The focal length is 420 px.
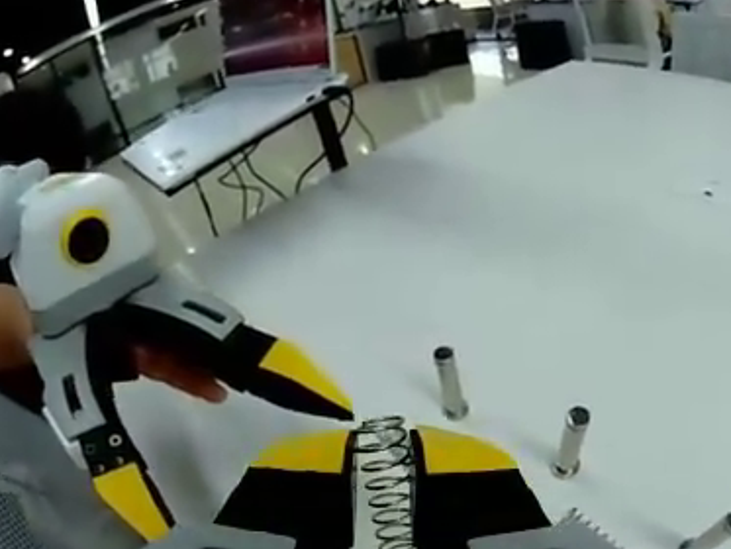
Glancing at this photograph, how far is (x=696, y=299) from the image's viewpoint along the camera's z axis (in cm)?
24.9

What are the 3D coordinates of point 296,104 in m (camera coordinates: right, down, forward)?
(-0.079, -0.192, 0.441)

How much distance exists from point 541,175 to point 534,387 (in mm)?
309

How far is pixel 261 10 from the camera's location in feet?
1.687

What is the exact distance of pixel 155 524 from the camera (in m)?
0.116

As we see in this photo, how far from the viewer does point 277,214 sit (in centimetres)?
56.7

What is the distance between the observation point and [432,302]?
1.117 feet

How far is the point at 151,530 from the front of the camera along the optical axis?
0.114 meters

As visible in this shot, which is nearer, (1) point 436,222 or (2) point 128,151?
(1) point 436,222

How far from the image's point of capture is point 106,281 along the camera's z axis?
0.172 metres

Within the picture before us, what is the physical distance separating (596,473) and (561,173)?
37.4cm

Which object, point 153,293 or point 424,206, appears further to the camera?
point 424,206

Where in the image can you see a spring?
[390, 518]

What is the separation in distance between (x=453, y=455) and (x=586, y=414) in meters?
0.110

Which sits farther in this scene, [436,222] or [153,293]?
[436,222]

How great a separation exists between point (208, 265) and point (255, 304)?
133 millimetres

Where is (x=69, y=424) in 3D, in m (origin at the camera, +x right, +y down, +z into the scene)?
(-0.123, 0.065, 0.133)

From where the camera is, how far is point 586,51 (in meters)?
1.921
